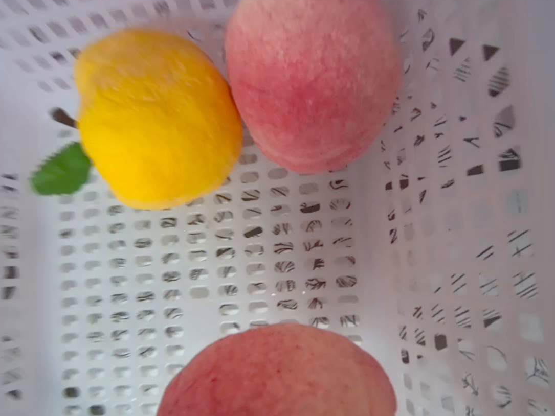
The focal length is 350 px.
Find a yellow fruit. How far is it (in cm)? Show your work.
Position in the image: (157, 116)
Edge pixels: (81, 144), (228, 87)
Apparent size = √((228 - 81)² + (144 - 87)²) = 158 px
Actual size ≈ 6.1 cm
Depth = focal length × actual size / apparent size = 350 × 6.1 / 158 = 13.5 cm
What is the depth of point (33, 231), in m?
0.201
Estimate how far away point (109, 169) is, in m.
0.138
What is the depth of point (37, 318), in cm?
20.1
